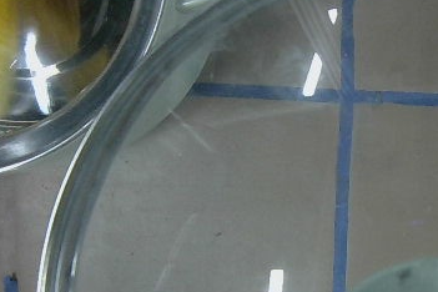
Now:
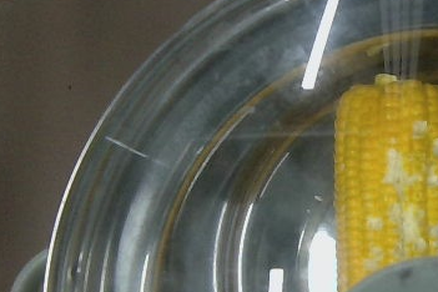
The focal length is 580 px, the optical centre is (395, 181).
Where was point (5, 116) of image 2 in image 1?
out of view
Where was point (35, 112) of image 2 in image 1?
out of view
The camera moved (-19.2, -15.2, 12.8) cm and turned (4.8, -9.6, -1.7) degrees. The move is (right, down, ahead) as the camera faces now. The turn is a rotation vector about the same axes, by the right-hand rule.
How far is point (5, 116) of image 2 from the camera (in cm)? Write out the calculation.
Match in image 1: out of view, so can't triangulate
Depth ≈ 33.3 cm
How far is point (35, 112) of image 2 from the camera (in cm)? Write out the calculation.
Match in image 1: out of view, so can't triangulate
Depth ≈ 33.2 cm
